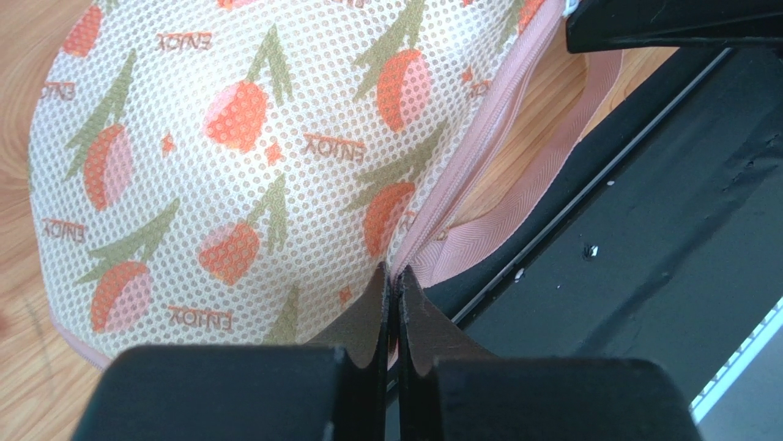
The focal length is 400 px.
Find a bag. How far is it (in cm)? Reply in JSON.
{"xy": [267, 135], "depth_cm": 13.5}
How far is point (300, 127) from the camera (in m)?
0.137
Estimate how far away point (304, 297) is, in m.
0.142
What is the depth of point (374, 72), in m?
0.144
